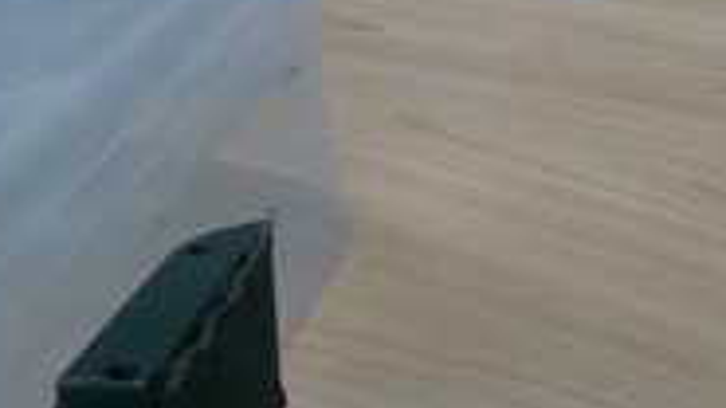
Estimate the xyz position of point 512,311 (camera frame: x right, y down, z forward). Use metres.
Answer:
(0.048, 0.034, 0.268)

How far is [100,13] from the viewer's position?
181mm

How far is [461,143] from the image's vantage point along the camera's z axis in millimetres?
326

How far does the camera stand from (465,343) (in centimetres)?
26.2

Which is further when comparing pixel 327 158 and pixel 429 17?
pixel 429 17

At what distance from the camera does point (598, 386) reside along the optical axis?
244mm

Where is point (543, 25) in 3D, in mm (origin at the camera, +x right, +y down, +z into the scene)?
(80, -79, 371)

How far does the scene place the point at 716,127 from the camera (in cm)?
31.1

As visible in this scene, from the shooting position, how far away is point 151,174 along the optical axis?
188mm

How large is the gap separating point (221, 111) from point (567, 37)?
0.206 m

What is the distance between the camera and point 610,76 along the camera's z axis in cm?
34.1

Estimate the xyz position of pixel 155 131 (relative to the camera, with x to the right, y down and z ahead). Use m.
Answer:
(-0.044, -0.015, 0.188)

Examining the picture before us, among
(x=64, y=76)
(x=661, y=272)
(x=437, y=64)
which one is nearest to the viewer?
(x=64, y=76)

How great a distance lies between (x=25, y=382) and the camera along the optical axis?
0.170m

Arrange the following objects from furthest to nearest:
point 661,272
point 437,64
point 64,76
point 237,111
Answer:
point 437,64
point 661,272
point 237,111
point 64,76

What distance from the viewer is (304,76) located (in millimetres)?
252

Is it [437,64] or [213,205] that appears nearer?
[213,205]

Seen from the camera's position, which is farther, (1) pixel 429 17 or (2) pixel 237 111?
(1) pixel 429 17

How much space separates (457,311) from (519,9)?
171 mm

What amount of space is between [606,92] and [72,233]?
0.228 m

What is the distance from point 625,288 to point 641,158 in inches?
2.43

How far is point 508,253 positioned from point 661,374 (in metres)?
0.066

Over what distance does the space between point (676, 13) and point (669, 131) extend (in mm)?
78
